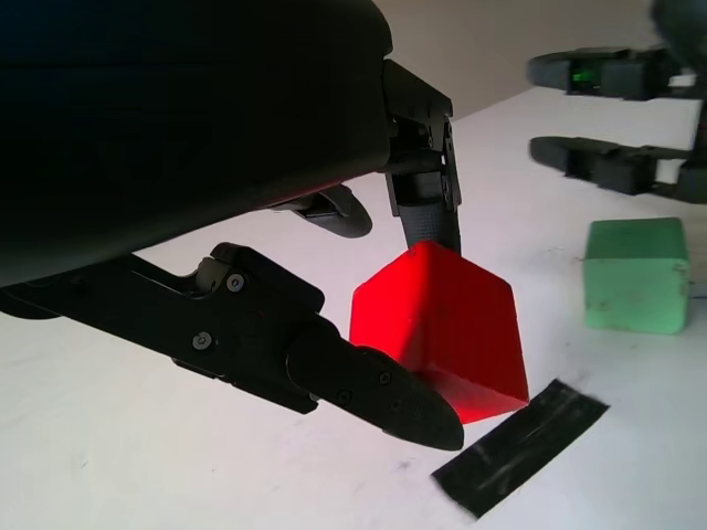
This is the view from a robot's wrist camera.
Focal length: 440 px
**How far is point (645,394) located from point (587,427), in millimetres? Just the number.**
31

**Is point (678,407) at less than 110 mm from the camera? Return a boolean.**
False

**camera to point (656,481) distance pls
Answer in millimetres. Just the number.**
167

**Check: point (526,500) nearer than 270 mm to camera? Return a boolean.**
True

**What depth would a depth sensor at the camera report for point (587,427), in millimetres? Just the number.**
185

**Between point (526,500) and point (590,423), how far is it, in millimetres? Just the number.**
45

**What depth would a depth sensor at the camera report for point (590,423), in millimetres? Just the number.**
186

